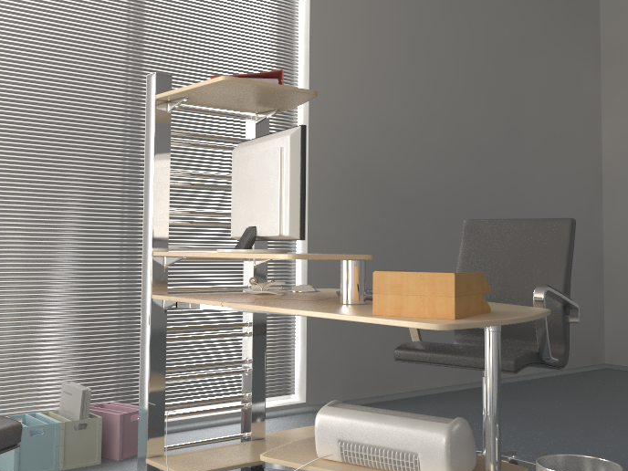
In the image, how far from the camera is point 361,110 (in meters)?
4.88

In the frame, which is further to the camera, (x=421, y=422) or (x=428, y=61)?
(x=428, y=61)

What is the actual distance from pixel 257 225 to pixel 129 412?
4.36ft

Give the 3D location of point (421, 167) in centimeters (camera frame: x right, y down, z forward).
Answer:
(69, -44, 522)

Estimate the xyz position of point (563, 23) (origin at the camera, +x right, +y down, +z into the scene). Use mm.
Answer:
(1940, -1651, 6297)

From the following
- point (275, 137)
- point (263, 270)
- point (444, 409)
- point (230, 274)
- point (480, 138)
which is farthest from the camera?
point (480, 138)

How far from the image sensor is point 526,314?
227 centimetres

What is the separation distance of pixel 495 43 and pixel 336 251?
2.11 meters

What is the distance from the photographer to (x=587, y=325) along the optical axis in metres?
6.43

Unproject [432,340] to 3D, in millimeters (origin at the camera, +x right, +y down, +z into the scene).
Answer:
(757, 668, 5267)

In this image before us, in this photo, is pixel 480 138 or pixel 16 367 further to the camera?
pixel 480 138

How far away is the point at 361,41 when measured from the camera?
4.89m

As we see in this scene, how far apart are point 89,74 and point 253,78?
1.24m

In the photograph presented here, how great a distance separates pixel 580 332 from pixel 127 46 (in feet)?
13.8

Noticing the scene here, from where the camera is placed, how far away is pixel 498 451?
7.40ft

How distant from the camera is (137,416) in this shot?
3585 mm

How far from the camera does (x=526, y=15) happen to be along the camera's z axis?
5.98 metres

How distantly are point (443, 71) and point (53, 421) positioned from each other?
11.1ft

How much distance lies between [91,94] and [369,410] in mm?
2207

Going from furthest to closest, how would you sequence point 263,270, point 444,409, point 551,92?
1. point 551,92
2. point 444,409
3. point 263,270

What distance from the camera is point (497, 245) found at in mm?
3495

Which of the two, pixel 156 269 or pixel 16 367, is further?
pixel 16 367

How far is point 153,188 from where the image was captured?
9.83ft
